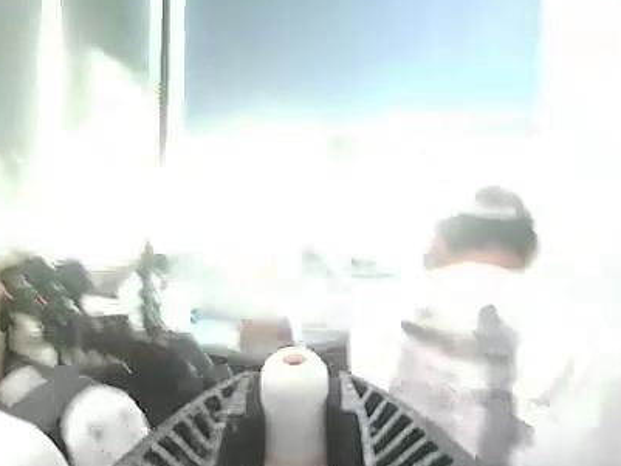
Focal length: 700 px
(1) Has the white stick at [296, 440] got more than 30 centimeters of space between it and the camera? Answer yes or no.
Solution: no
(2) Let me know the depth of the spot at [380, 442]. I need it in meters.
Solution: roughly 0.107 meters
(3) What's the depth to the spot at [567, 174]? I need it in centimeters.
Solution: roughly 185.9 centimeters
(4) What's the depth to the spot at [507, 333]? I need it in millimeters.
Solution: roughly 726 millimeters
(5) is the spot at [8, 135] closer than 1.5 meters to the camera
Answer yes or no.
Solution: no
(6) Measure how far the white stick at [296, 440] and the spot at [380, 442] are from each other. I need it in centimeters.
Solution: roughly 2.2 centimeters
